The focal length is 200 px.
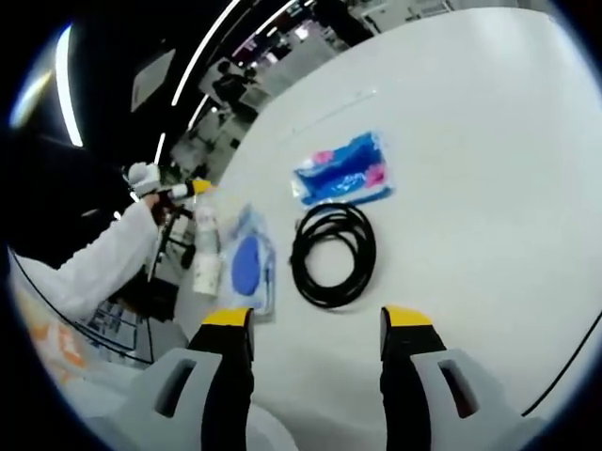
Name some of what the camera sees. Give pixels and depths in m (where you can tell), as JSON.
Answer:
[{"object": "blue tissue pack", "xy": [342, 169], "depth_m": 0.242}, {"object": "thin dark cord", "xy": [568, 364]}, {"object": "blue-and-clear packet", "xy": [249, 268]}, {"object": "black coiled cable", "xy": [334, 254]}]

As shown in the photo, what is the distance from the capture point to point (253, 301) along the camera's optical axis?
25.7 centimetres

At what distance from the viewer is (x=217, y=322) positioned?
8.1 cm

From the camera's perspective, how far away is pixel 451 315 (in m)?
0.11

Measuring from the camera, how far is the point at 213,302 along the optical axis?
0.36 meters

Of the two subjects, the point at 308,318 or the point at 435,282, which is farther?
the point at 308,318

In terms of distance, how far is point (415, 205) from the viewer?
0.18m

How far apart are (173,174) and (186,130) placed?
1123 mm

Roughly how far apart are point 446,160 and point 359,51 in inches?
26.49

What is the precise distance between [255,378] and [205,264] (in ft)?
0.81

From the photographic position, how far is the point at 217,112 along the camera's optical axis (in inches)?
140.80

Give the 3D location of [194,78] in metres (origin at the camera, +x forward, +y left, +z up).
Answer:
(2.879, 2.511, 3.012)

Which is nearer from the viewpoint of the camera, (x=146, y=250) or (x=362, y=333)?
(x=362, y=333)

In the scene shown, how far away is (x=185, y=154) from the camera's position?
3.93 meters

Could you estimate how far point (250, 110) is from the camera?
8.825 ft

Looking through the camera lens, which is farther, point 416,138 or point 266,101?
point 266,101

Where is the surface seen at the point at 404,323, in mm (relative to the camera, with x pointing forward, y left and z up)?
(77, -44, -49)

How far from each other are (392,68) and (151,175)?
0.57m
